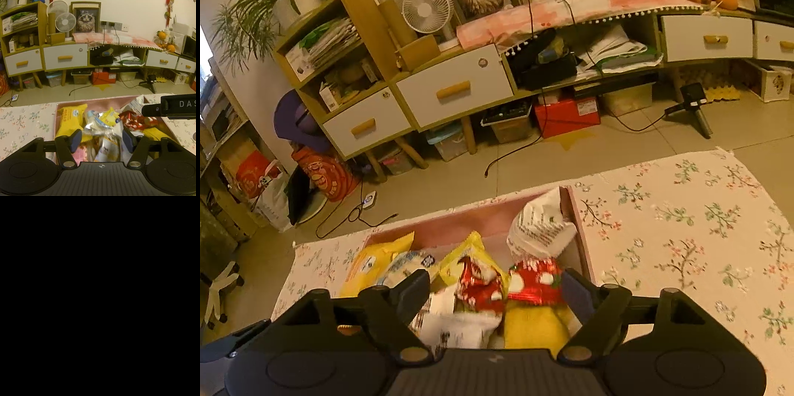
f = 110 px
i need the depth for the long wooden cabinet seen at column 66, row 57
approx. 85.6 cm

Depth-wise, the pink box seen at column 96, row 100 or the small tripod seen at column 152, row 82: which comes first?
the pink box

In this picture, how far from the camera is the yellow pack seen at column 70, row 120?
approx. 19.9 cm

